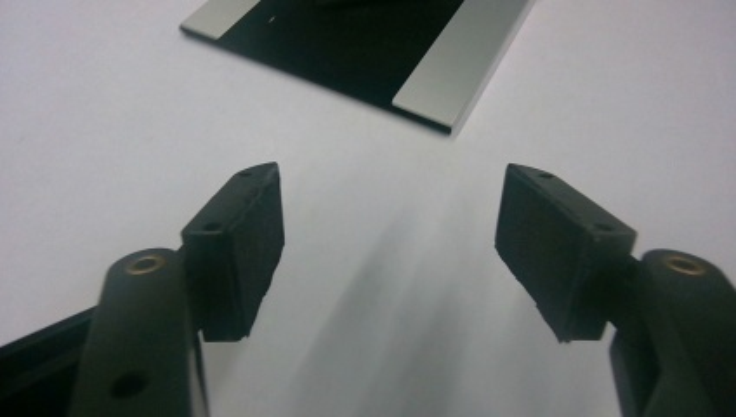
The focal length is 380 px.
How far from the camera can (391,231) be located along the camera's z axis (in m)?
0.14

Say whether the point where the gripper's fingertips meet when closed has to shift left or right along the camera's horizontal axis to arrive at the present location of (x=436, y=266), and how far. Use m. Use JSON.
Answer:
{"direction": "right", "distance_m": 0.019}

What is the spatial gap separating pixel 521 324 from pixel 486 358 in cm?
1.6

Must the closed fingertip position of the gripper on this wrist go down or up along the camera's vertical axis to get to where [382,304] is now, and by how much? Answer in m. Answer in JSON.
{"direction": "down", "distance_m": 0.037}

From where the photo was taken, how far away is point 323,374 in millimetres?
118

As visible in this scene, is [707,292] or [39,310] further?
[39,310]

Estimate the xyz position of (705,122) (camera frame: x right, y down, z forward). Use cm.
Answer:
(14.3, -3.6, 15.8)

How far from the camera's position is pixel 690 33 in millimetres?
185

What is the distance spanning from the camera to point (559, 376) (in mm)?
114

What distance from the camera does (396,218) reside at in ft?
0.47

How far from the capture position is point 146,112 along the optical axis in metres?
0.18

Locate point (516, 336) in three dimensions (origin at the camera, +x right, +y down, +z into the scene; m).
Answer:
(0.047, 0.041, 0.120)

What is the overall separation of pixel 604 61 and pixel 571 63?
0.02 m

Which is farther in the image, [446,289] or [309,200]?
[309,200]

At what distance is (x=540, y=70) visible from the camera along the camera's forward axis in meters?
0.18

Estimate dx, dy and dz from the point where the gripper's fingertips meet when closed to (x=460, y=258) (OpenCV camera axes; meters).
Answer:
(0.028, 0.022, 0.027)

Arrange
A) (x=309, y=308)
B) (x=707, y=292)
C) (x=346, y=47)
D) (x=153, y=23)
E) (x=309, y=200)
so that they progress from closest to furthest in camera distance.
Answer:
(x=707, y=292)
(x=309, y=308)
(x=309, y=200)
(x=346, y=47)
(x=153, y=23)

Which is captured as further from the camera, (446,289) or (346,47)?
(346,47)

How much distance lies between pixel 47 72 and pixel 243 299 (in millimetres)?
209

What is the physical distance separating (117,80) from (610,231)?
0.22 metres

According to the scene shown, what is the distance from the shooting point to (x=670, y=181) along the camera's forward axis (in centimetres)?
14.5

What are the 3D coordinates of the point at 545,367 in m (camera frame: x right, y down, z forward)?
(0.055, 0.049, 0.115)

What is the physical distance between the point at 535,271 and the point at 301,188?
95 mm

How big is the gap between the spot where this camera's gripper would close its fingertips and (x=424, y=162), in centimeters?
5.4

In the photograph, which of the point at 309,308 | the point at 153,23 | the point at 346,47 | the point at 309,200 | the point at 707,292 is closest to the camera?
the point at 707,292

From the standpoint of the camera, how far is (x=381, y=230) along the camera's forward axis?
142 millimetres

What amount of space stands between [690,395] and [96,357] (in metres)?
0.08
